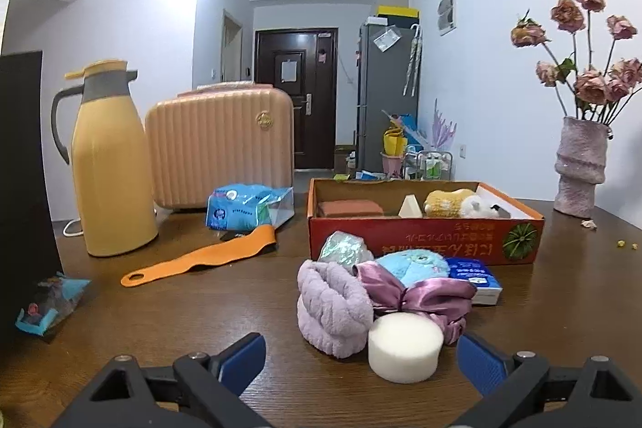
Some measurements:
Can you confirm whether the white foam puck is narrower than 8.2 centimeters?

Yes

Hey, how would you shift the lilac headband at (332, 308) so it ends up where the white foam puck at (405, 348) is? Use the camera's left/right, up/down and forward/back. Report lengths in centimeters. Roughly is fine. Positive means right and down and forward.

[6, 3, -1]

